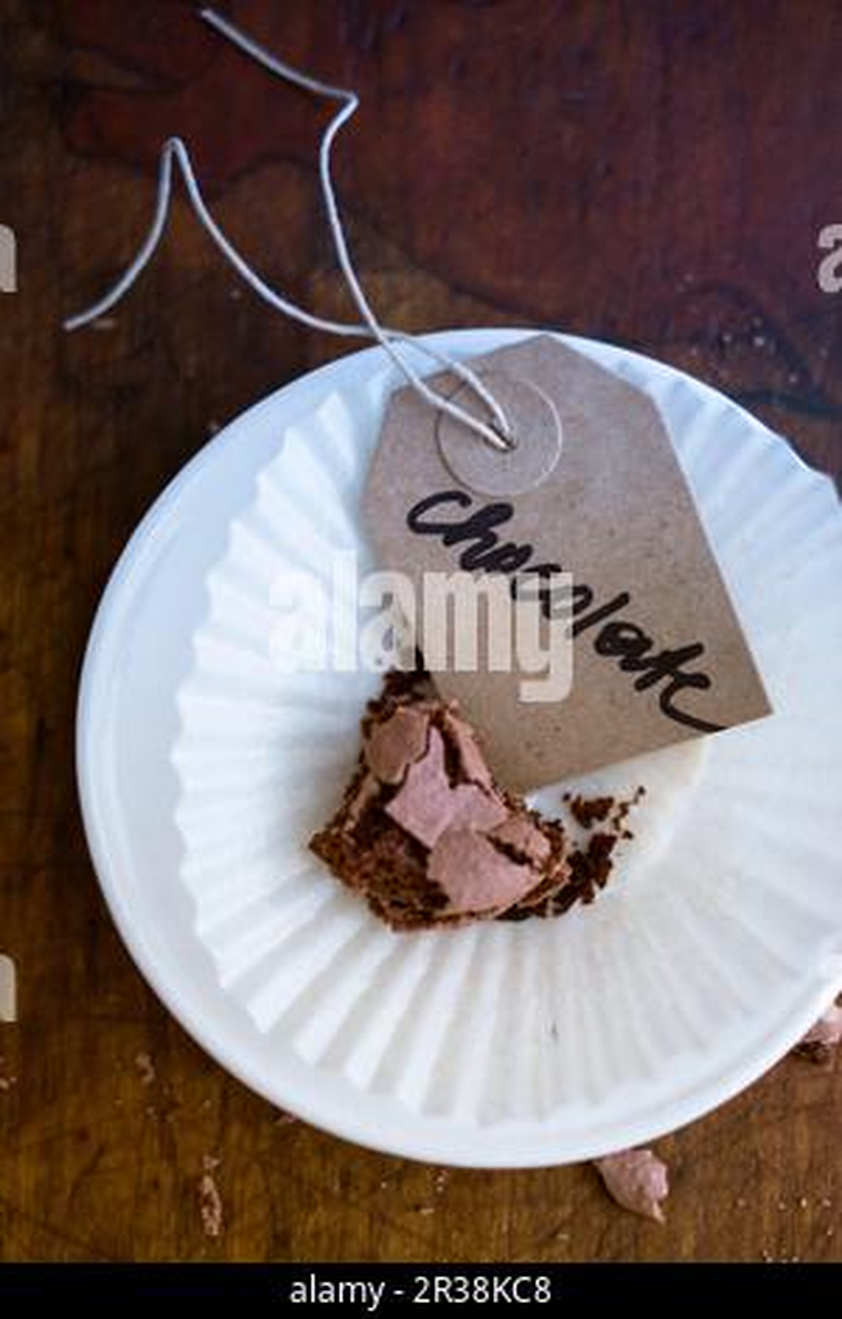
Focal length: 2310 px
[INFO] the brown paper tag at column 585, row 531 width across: 5.0 cm
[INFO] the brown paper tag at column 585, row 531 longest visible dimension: 7.0 cm
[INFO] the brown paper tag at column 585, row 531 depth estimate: 37.6 cm
